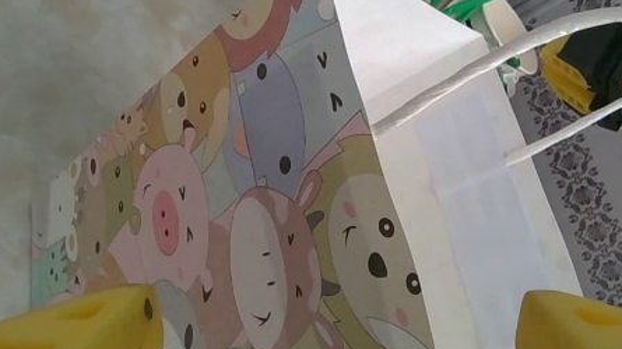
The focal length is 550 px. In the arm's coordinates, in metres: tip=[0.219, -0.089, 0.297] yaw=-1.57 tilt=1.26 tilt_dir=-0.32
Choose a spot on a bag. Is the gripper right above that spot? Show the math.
Bag: at (340, 272)
Spot straight below the gripper: below the picture
Offset right in the picture: about 0.044 m
Offset up in the picture: about 0.032 m
Picture right, in the arm's axes = (cos(yaw), sin(yaw)) = (cos(-1.57), sin(-1.57)) = (0.001, -1.000)
Picture up, in the arm's axes = (-sin(yaw), cos(yaw)) = (1.000, 0.001)
Move = offset right * picture right + offset up * picture up = 0.044 * (0.001, -1.000) + 0.032 * (1.000, 0.001) = (0.032, -0.044) m
Goal = tip + move = (0.219, -0.089) + (0.032, -0.044) = (0.251, -0.133) m
Length of the move = sqrt(0.032^2 + (-0.044)^2) = 0.054 m
Lined up (within 0.02 m)? 0.054 >= 0.02, so no
